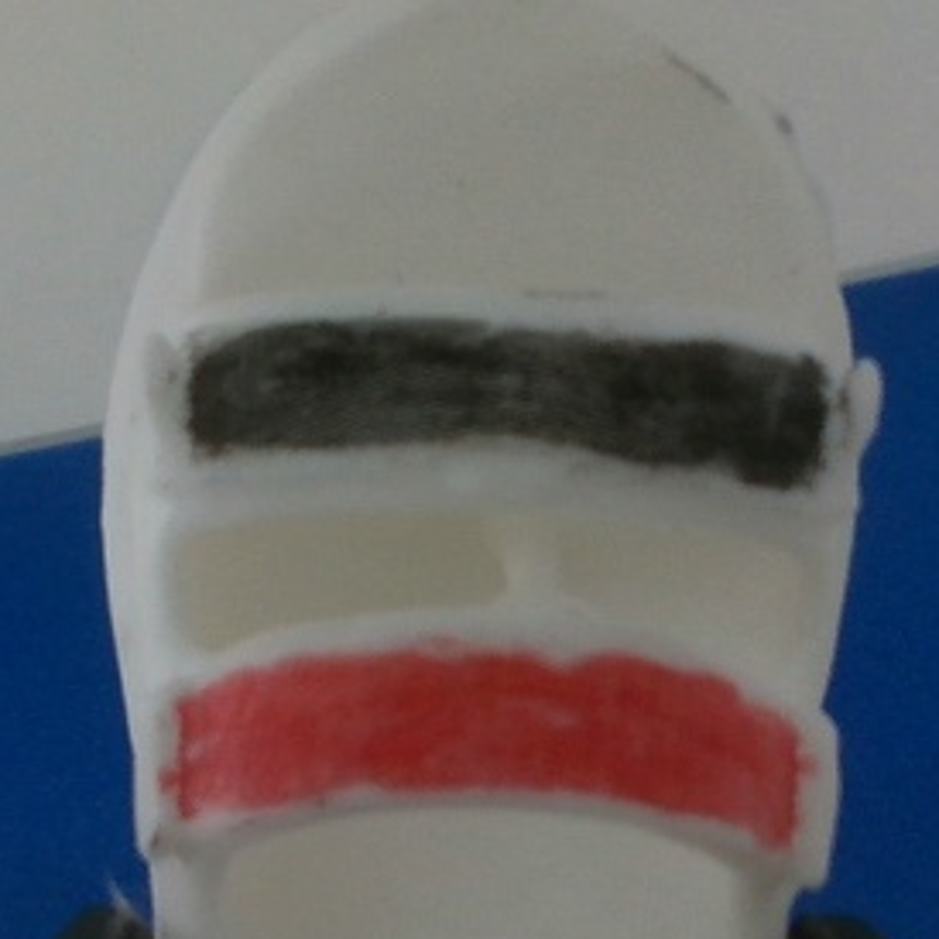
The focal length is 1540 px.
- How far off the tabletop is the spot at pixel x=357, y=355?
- 12 cm
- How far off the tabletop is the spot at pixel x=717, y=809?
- 12 cm
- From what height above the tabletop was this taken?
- 21 cm
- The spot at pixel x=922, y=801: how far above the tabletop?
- 0 cm
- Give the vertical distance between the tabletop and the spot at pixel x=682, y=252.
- 11 cm
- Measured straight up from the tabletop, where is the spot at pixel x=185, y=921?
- 12 cm
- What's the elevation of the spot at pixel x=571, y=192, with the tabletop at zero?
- 11 cm
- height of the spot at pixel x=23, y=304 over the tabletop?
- 0 cm
